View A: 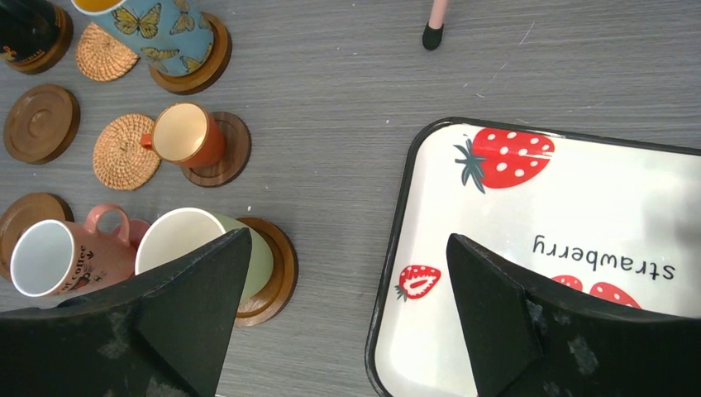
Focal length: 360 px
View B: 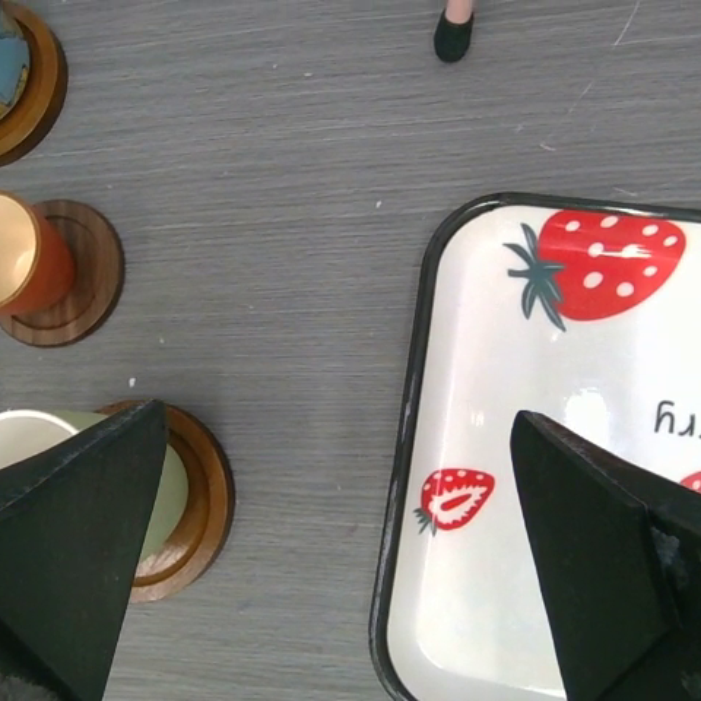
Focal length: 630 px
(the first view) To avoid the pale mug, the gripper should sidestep right.
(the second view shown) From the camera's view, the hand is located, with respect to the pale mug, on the right.
